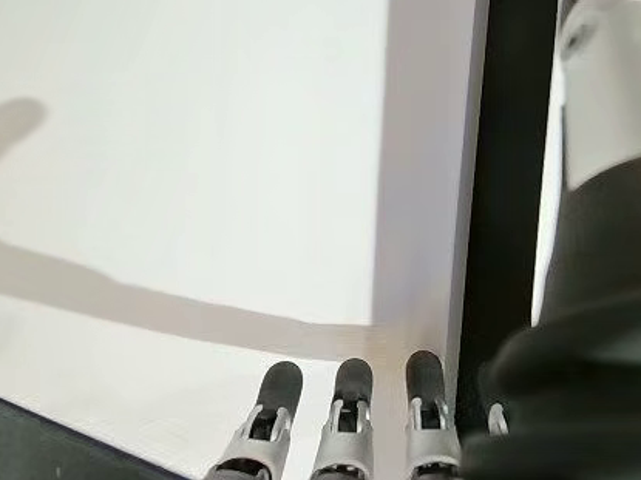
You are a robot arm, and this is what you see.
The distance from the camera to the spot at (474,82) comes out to 0.15m.
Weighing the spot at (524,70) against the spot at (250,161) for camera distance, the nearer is the spot at (524,70).
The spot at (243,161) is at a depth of 0.20m.
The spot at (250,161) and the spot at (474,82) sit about 0.09m from each other.
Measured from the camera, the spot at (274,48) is 0.20m away.
